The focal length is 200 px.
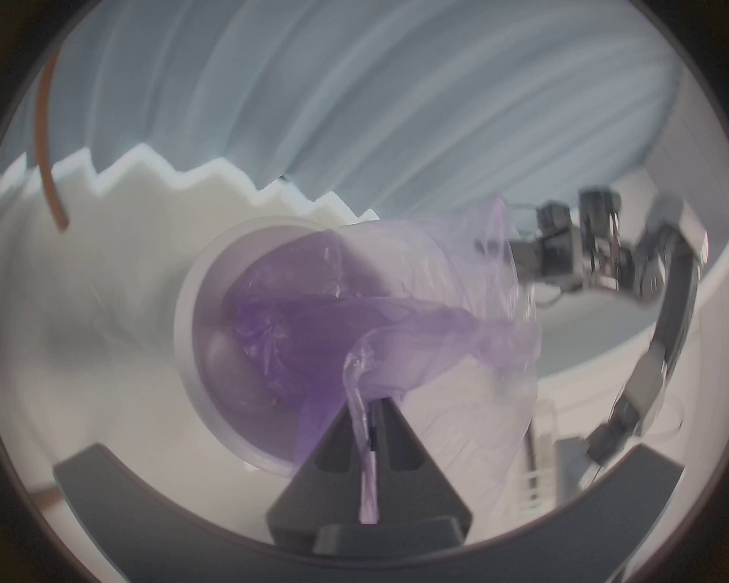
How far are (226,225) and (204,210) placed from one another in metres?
0.060

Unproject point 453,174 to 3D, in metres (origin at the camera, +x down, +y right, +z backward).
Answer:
(-0.442, 0.332, -0.632)

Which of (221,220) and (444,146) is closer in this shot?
(221,220)

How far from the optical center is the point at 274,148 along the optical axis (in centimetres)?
33.9

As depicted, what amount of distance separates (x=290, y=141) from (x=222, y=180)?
0.206 metres

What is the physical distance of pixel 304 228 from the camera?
18.6 centimetres

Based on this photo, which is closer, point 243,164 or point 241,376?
point 241,376

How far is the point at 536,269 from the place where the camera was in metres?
0.161

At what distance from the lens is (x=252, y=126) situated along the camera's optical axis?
304 millimetres

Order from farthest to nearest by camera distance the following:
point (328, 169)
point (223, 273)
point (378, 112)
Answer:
1. point (328, 169)
2. point (378, 112)
3. point (223, 273)

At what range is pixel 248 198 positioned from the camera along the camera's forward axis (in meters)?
0.431

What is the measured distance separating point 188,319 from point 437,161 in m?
0.787

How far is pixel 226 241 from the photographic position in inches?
4.88

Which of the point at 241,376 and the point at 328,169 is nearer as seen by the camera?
the point at 241,376

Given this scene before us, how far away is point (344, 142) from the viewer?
401 millimetres

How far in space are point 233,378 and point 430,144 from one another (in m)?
0.725

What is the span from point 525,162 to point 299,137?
3.113 feet

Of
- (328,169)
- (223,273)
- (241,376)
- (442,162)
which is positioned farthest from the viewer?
(442,162)

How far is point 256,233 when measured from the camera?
0.153 m

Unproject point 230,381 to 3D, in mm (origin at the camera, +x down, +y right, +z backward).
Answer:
(136, -205, -248)

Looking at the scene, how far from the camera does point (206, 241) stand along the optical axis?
1.048 ft

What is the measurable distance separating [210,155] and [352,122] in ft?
1.137

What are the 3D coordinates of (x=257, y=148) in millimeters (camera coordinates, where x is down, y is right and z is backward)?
(-320, -238, -341)
